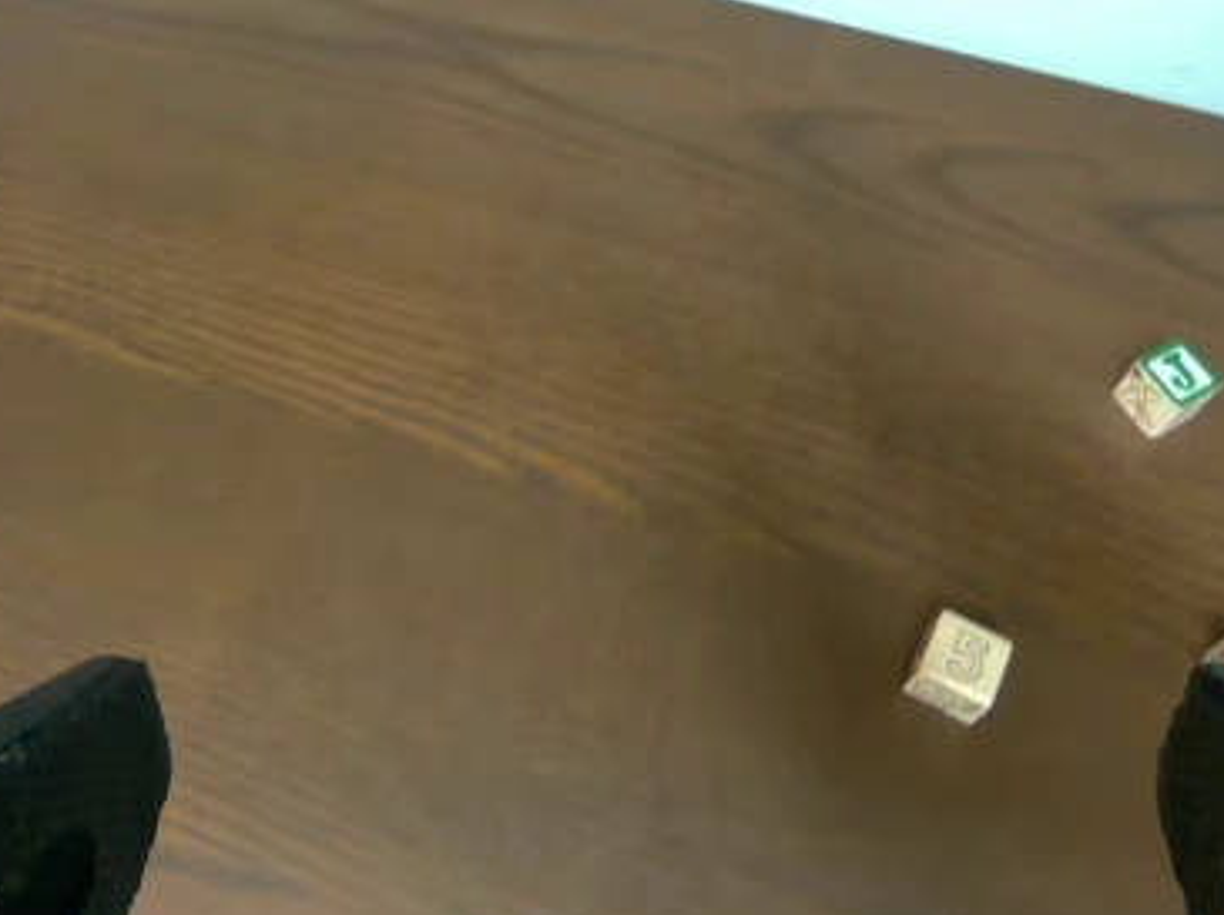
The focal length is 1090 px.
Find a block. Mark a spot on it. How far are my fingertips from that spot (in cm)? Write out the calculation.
Where the fingertips would meet: pixel (644, 717), depth ≈ 9.5 cm
Block: pixel (964, 651), depth ≈ 42.8 cm
Forward = object depth - fingertip depth = 42.8 - 9.5 = 33.3 cm
Right of the fingertips ≈ 12.2 cm
Down from the fingertips ≈ 9.2 cm
Straight-line distance = √(forward² + right² + down²) = √(33.3² + 12.2² + 9.2²) = 36.6 cm
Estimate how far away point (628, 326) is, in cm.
54.2
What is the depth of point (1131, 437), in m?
0.520
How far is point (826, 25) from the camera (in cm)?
67.5
